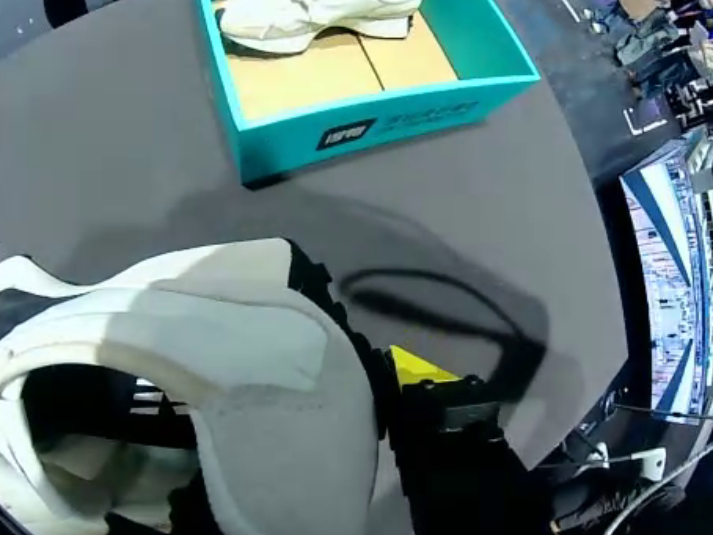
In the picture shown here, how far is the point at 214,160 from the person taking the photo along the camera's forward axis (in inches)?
13.38

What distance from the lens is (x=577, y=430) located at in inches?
60.44

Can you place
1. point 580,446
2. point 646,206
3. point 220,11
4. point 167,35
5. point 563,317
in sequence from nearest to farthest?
point 220,11 < point 167,35 < point 563,317 < point 580,446 < point 646,206

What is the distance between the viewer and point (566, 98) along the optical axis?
1799 millimetres

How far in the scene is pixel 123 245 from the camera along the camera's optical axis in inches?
11.95

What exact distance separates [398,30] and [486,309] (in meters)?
0.43

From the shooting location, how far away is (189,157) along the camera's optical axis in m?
0.33

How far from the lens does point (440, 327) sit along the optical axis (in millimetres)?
419

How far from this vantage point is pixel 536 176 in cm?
49.7

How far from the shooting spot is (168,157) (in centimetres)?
32.2

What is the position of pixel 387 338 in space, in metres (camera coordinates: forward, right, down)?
(0.395, 0.036, 0.085)

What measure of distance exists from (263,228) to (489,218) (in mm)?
313

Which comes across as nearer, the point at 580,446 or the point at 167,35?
the point at 167,35

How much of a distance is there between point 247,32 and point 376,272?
1.065 feet

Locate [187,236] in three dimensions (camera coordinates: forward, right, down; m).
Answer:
(0.329, -0.183, -0.030)

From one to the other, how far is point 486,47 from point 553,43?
8.145ft

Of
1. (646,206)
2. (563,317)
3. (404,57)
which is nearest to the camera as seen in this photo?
(404,57)

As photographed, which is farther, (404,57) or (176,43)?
(404,57)

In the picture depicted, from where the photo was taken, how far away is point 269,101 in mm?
355

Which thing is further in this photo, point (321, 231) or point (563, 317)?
point (563, 317)

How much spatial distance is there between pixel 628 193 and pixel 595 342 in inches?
77.30

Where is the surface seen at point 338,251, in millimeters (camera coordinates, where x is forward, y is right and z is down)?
(382, -21, -18)

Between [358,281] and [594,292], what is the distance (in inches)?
19.38
